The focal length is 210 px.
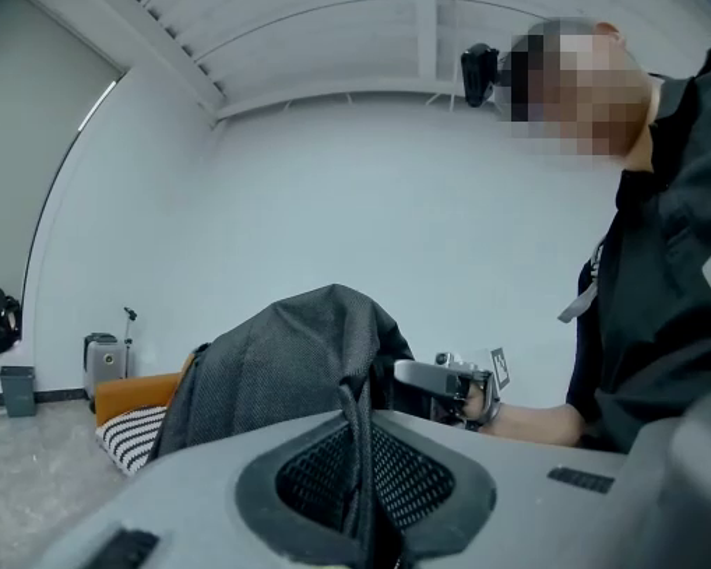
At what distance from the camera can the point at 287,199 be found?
1.31 m

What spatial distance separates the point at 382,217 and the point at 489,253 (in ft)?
1.96

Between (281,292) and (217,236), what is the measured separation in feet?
2.43

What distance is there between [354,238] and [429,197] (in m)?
0.47

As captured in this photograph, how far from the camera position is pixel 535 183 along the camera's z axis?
0.98m

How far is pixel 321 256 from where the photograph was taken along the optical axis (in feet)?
3.84

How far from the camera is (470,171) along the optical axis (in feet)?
3.54

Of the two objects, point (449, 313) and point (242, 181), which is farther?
point (242, 181)

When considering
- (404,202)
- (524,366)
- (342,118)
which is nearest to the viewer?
(524,366)

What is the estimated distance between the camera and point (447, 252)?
1.02 meters

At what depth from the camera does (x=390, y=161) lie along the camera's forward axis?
3.945 ft

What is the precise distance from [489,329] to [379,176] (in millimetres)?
1033

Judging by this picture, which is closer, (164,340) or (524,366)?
(524,366)

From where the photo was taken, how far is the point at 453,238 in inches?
40.51

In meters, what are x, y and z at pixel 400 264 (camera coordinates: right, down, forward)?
(0.227, -0.102, 1.064)

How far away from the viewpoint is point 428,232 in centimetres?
106.4

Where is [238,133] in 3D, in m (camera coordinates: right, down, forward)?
(-1.077, -1.430, 1.628)

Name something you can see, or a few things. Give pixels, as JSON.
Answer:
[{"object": "grey-black bag", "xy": [282, 358]}]
